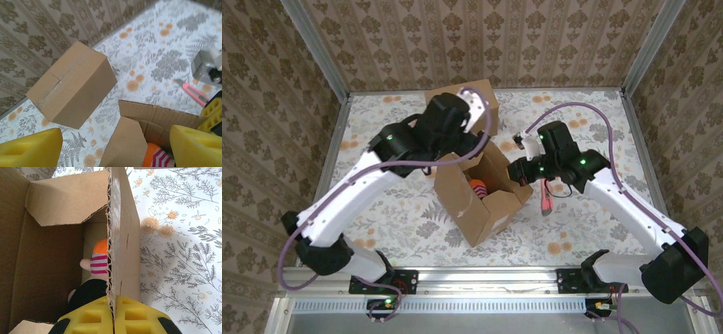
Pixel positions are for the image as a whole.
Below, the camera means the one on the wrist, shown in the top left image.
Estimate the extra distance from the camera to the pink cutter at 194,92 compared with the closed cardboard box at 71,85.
Roughly 0.058 meters.
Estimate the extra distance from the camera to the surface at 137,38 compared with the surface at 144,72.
Roughly 0.085 meters.
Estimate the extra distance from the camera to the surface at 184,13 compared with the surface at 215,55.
Roughly 0.459 meters.
